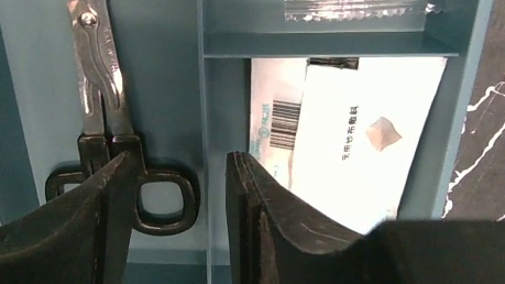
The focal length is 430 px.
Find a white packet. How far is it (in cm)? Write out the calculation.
Location: (277, 78)
Edges: (249, 119), (297, 123)
Apparent span = sqrt((297 - 249)^2 + (123 - 119)^2) = 48 px
Actual span: about 1.7 cm
Depth = focal length * actual span / apparent span = 430 * 1.7 / 48 = 15.2 cm
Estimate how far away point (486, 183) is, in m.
0.168
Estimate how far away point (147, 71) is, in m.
0.157
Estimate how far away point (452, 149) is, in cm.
13.2
